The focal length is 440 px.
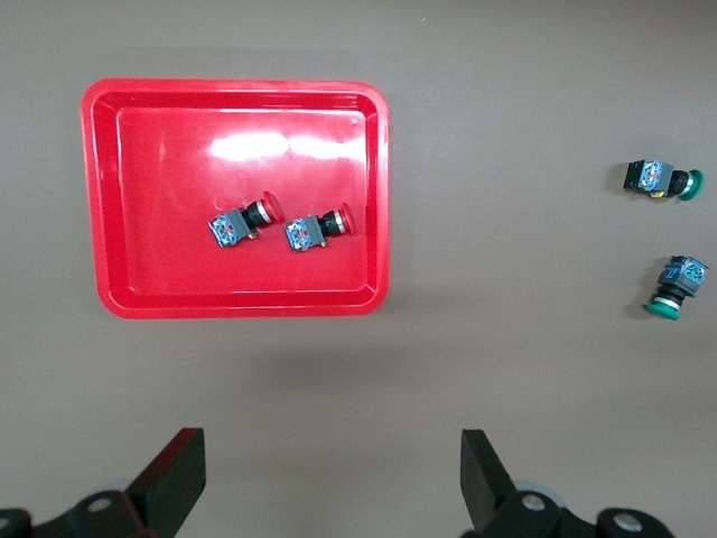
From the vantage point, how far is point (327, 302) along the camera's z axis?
0.52 meters

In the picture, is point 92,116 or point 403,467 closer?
point 92,116

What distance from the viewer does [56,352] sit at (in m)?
0.52

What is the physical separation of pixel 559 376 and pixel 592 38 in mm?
421

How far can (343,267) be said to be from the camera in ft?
1.75

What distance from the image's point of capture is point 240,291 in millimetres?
527

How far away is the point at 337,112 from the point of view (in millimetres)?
504

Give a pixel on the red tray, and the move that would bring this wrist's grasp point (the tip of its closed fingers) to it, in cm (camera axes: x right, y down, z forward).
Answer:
(168,146), offset (-21.2, -20.9, 33.3)

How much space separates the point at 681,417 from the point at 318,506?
0.52 meters

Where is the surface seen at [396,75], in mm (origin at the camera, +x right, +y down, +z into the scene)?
(40, -231, 503)

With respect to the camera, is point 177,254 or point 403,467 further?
point 403,467

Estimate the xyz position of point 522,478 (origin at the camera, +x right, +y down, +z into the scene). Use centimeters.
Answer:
(22.1, 28.1, 59.4)

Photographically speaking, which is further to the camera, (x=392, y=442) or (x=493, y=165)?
(x=392, y=442)

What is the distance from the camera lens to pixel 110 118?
1.573 ft

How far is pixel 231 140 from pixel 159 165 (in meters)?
0.09

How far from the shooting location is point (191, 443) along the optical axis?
0.14m

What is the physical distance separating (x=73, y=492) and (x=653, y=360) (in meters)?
0.78

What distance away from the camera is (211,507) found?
0.57m
